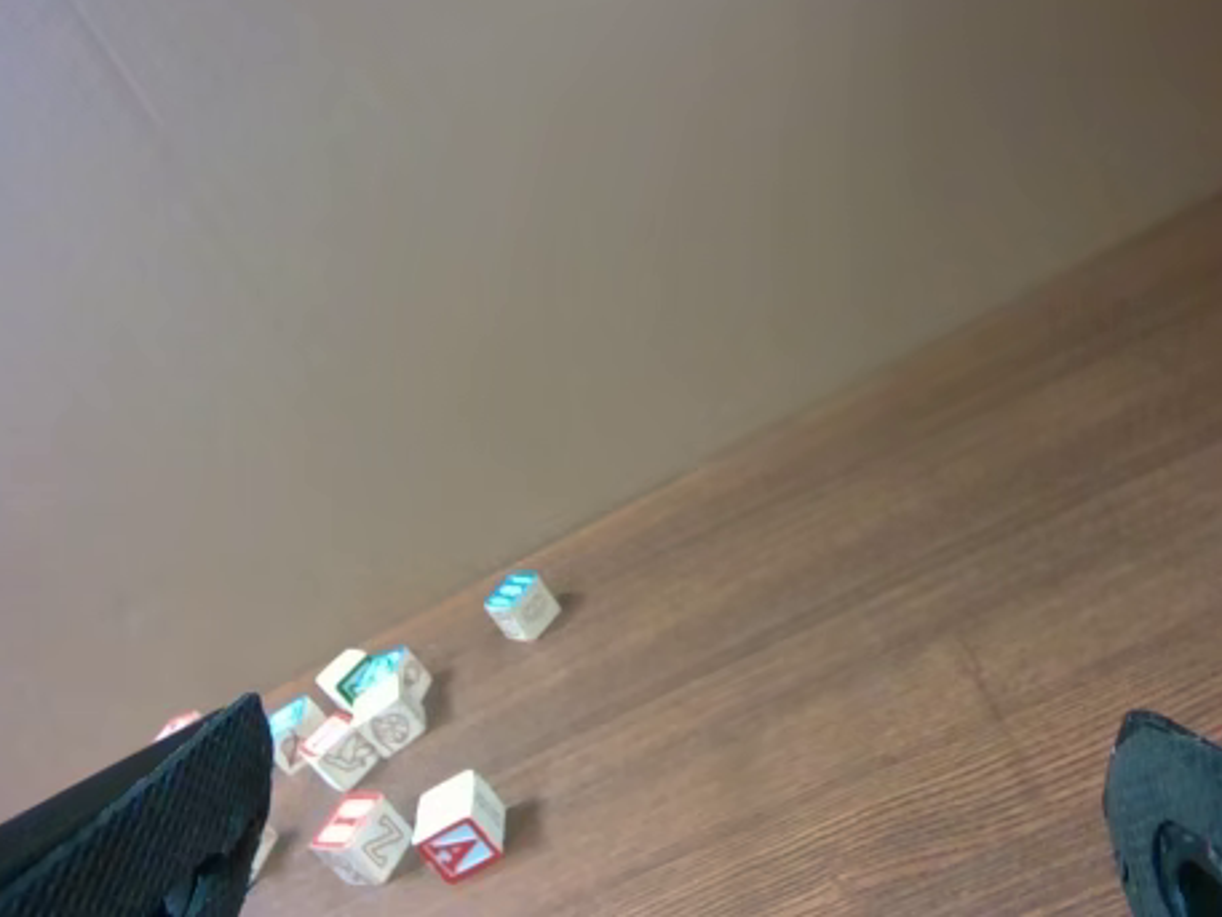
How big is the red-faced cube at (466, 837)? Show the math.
Physical size ≈ 4.1 cm
Edges: (436, 786), (484, 867)
Apparent size = √((484 - 436)² + (867 - 786)²) = 94 px
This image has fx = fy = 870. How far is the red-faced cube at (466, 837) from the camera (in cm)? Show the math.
Depth = focal length × physical size / apparent size = 870 × 4.1 / 94 = 37.9 cm
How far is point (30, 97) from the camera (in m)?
0.520
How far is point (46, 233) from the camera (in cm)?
54.8
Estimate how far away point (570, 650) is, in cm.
50.8
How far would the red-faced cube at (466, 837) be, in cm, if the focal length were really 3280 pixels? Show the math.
Depth = focal length × physical size / apparent size = 3280 × 4.1 / 94 = 143.1 cm
